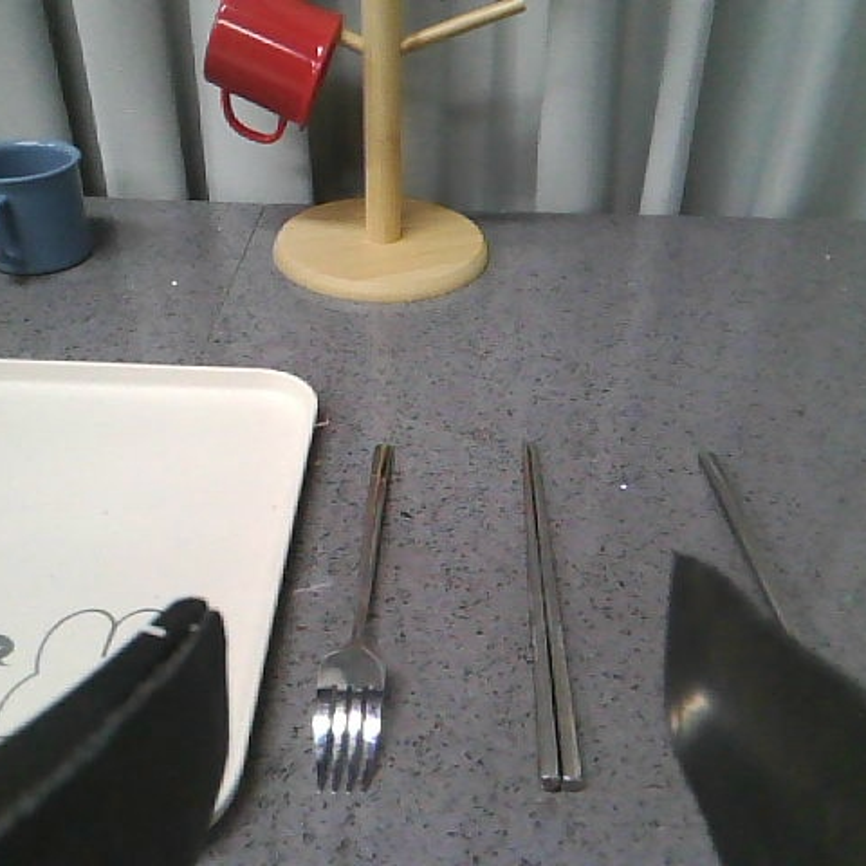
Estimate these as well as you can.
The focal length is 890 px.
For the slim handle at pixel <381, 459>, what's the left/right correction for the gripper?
1.2 inches to the left
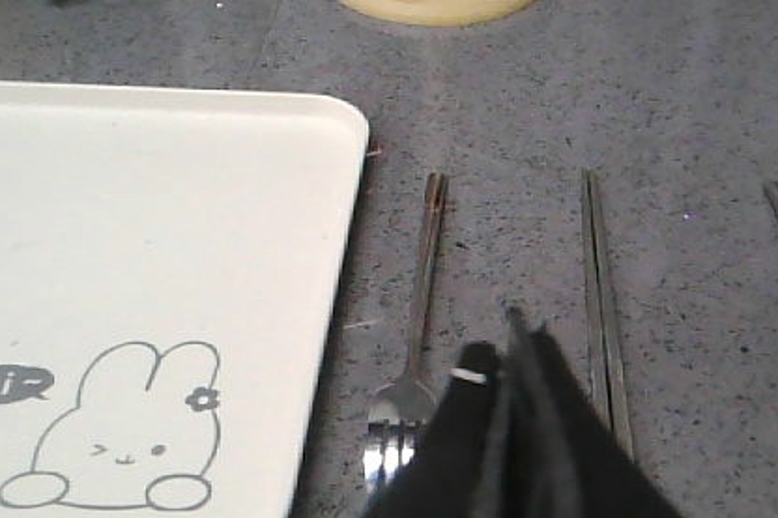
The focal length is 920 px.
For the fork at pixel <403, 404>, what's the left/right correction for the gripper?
1.4 inches to the left
